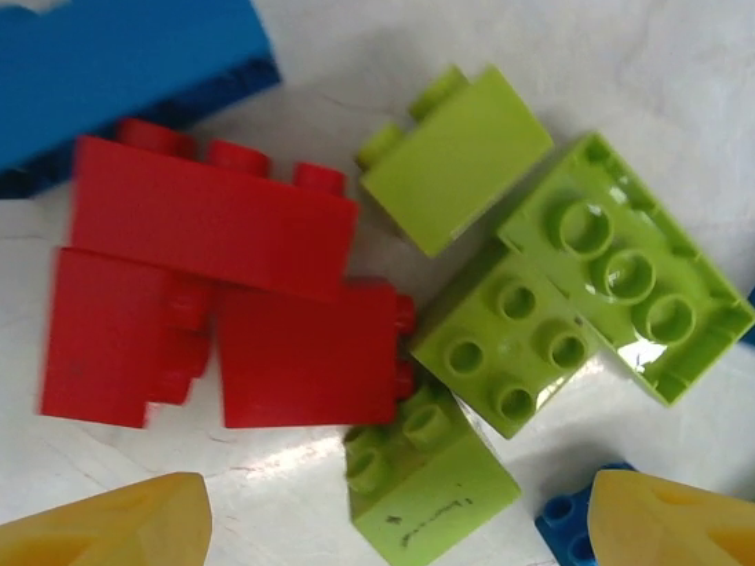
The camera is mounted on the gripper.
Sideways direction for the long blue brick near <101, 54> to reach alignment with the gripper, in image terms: right.
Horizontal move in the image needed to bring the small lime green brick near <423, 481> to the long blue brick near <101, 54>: left.
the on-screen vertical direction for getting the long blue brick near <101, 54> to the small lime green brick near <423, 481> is down
